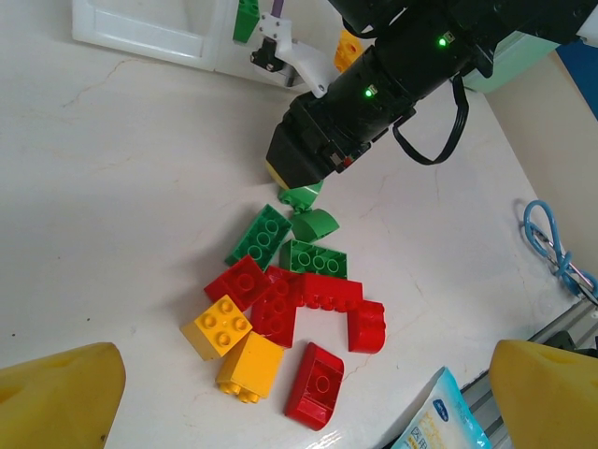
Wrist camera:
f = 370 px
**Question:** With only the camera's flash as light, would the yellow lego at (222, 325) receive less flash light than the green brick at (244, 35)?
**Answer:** no

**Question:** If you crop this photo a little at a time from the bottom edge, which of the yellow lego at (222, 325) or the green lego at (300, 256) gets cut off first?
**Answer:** the yellow lego

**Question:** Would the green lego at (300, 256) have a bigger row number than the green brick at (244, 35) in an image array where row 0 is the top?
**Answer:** yes

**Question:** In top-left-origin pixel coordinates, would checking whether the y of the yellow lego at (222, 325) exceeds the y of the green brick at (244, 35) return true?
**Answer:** yes

